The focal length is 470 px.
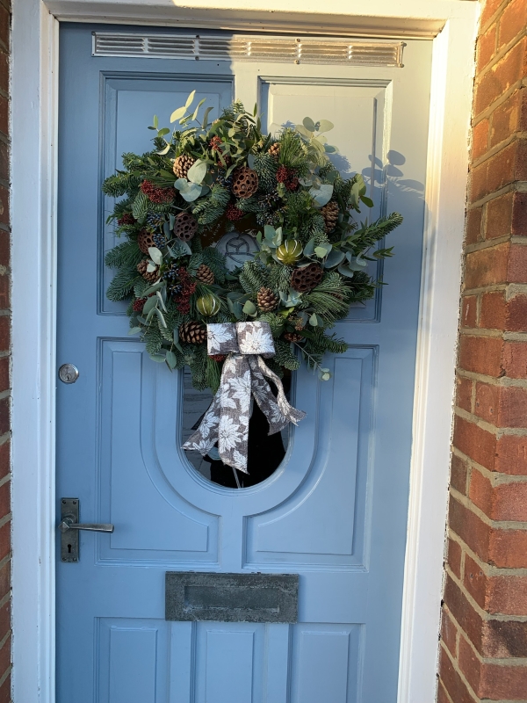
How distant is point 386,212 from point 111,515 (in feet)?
4.03

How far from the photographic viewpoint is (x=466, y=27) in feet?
4.14

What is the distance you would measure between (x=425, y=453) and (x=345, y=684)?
767 millimetres

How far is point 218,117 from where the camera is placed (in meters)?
1.35

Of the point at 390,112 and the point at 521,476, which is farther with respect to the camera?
the point at 390,112

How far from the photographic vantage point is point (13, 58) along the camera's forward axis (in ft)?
4.15

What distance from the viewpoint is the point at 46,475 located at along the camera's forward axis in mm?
1354

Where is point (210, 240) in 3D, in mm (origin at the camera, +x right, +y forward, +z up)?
(-154, 1349, 322)

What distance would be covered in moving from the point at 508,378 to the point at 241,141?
0.88m

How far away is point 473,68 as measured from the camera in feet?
4.18

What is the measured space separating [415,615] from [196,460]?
0.79m

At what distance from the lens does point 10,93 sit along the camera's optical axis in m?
1.28

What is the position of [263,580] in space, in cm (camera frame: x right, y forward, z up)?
(0, 141, -69)

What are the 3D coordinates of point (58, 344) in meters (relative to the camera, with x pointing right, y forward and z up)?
(-0.61, 1.38, 0.02)

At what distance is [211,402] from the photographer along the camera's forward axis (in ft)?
4.62

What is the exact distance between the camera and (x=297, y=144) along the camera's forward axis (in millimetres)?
1170

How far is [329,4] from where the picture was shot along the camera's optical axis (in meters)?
1.25

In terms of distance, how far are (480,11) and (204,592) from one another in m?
1.82

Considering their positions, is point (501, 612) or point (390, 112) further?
point (390, 112)

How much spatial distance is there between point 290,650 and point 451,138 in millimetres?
1586

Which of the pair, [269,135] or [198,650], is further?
[198,650]
